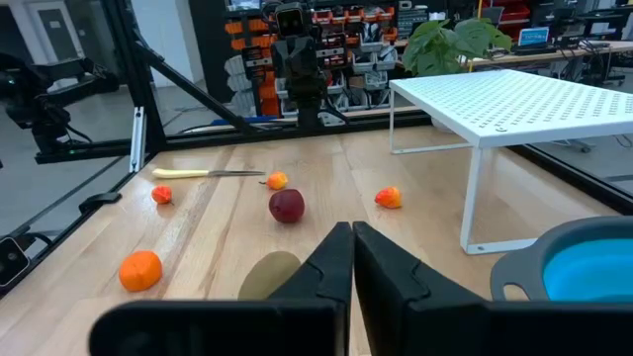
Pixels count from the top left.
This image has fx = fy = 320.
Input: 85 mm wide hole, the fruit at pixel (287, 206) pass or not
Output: Yes
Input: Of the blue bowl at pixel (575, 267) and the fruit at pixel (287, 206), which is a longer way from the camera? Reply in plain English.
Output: The fruit sits farther back.
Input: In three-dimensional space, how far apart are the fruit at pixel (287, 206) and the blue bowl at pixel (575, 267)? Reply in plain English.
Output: Looks like 294 mm.
